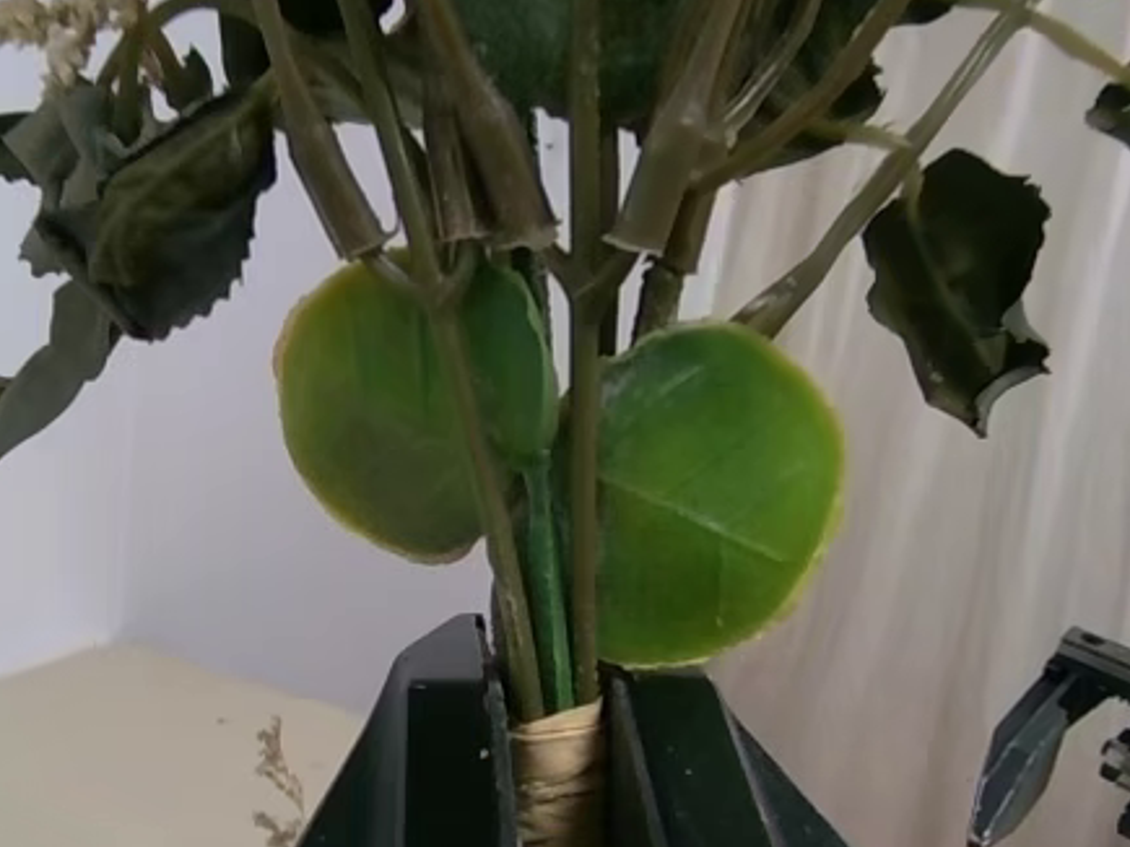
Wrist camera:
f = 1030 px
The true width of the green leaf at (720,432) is 1.9 centimetres.
